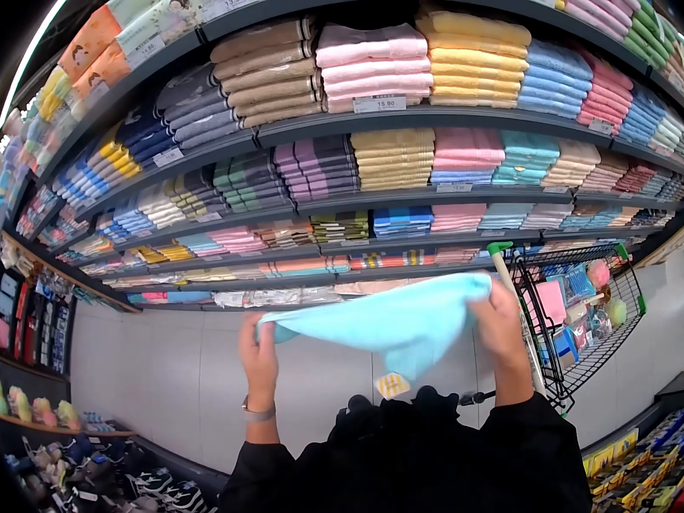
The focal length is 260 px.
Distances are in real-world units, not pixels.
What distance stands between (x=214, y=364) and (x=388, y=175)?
1.829 m

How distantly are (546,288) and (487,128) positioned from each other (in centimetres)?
72.6

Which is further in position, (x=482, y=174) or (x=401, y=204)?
(x=401, y=204)

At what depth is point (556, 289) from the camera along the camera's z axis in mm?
804

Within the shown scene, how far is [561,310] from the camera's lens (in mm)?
778

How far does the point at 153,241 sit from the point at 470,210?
1.287 meters

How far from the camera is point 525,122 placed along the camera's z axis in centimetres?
51.4

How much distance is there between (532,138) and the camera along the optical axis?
51.3 cm

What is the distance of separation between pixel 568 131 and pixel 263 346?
0.957 metres

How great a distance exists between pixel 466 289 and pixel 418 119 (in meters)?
0.422

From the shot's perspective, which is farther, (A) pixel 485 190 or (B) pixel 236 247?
(B) pixel 236 247

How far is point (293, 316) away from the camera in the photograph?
33.1 cm

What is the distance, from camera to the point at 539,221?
0.815 metres

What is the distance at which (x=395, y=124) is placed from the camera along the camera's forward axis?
1.685 ft

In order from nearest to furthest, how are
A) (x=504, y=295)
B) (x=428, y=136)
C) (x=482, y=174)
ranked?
(x=504, y=295)
(x=428, y=136)
(x=482, y=174)

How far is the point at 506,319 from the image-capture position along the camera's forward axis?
0.238 meters

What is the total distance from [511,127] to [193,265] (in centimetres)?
145.0

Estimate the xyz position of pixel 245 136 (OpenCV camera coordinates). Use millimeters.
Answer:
(-218, -268, 516)

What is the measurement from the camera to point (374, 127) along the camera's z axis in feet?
1.719

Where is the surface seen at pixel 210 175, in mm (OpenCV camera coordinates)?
(-373, -229, 653)

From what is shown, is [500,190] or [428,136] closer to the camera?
[428,136]

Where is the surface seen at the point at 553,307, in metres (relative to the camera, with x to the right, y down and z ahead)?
(0.862, 0.201, 0.807)

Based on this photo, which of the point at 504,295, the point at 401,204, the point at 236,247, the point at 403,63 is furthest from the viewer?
the point at 236,247
